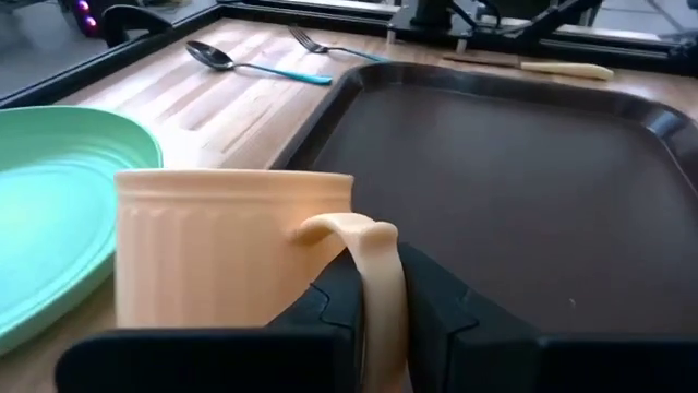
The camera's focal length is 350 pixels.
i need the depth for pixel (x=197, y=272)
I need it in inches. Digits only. 3.7
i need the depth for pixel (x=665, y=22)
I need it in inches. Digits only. 98.0
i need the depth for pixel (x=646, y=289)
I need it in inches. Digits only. 8.7
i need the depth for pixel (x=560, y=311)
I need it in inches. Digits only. 8.3
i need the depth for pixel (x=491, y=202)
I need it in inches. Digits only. 11.1
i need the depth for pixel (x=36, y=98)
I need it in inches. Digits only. 14.7
